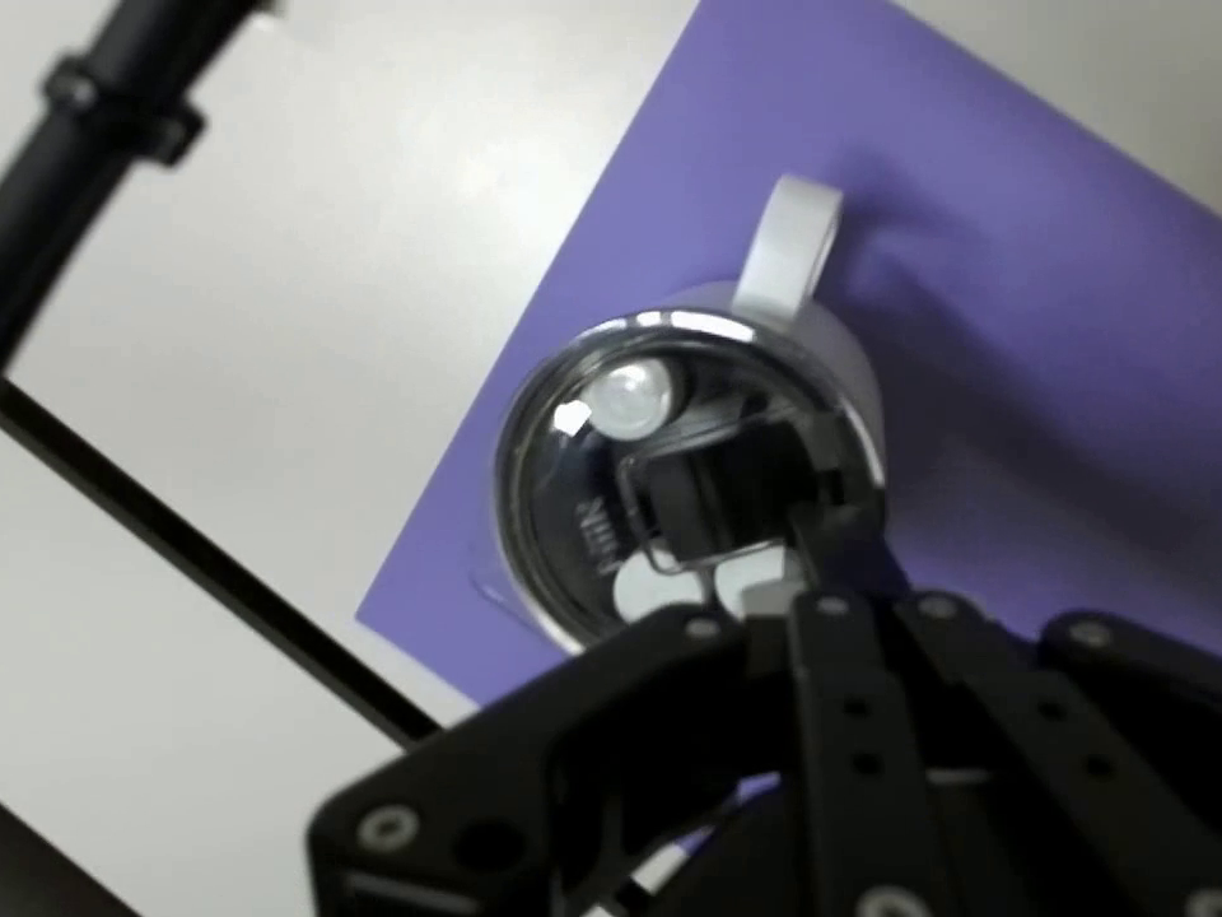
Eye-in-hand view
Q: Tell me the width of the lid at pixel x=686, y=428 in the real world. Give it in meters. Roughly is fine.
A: 0.06
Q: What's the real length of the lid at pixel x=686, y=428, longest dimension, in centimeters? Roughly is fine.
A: 8
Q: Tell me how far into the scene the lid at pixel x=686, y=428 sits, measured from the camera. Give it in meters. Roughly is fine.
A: 0.20
